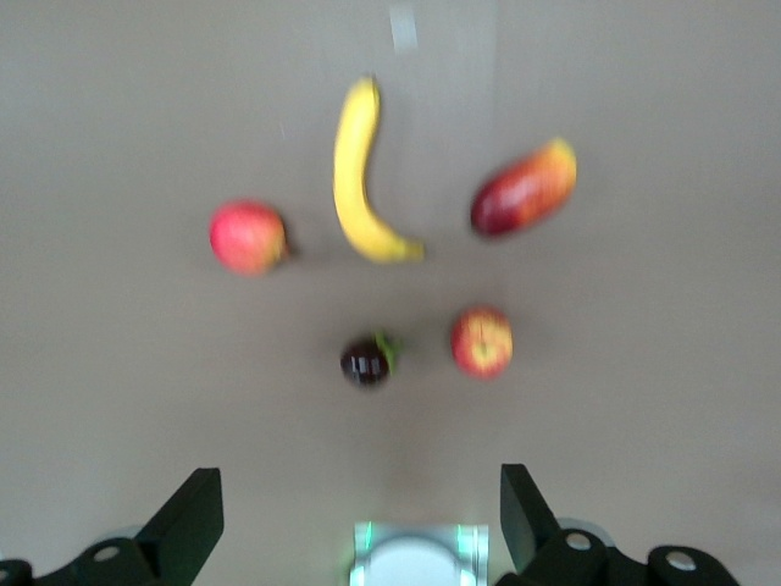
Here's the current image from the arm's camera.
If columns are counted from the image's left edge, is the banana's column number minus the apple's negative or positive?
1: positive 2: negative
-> 2: negative
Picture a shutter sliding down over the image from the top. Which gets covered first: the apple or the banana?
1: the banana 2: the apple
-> 1: the banana
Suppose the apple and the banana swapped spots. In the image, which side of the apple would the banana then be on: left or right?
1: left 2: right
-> 2: right
